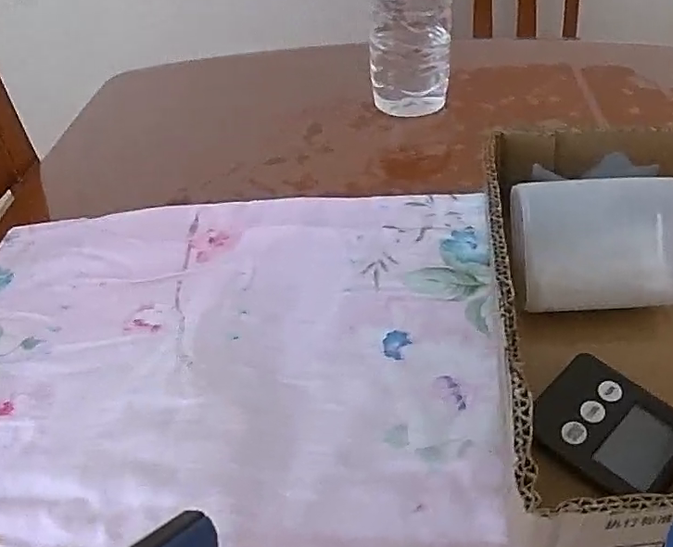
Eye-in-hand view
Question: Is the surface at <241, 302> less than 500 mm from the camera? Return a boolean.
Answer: true

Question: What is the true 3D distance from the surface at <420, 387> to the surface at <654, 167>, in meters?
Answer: Close to 0.171 m.

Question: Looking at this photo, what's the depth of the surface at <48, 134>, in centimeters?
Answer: About 145.4 cm from the camera.

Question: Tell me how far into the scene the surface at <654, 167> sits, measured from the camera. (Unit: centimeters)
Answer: 33.6 cm.

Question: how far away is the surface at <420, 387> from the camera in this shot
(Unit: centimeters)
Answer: About 32.4 cm from the camera.

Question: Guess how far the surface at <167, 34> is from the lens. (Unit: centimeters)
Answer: I'd estimate 130.8 cm.

